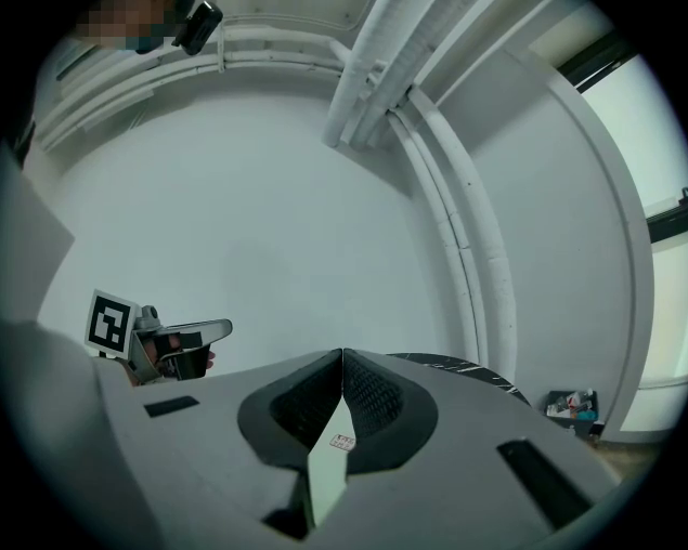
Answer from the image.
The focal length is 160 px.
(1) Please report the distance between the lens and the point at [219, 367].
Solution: 53.9 cm.
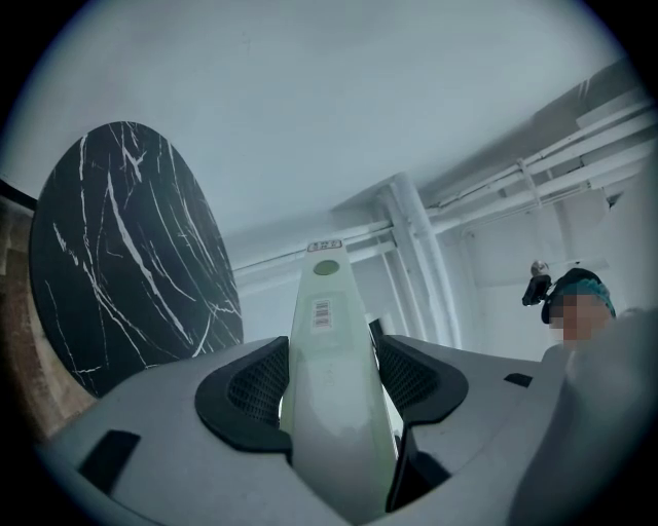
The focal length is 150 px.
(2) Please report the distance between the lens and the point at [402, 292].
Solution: 148.7 cm.
